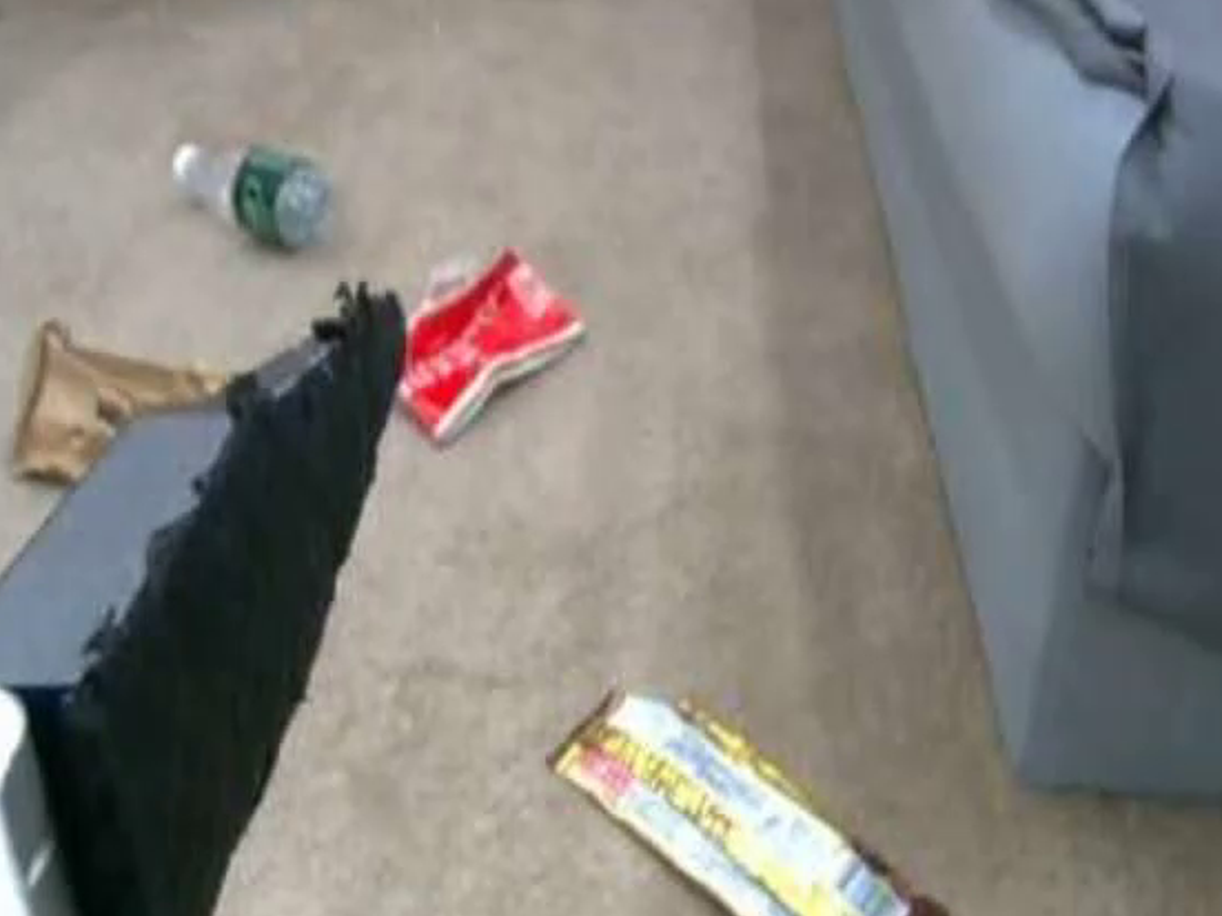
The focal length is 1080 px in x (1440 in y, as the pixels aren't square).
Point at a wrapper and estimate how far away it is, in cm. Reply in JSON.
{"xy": [750, 850], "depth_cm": 55.1}
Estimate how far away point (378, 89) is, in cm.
126.2
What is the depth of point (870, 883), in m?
0.545
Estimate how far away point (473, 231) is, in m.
1.028
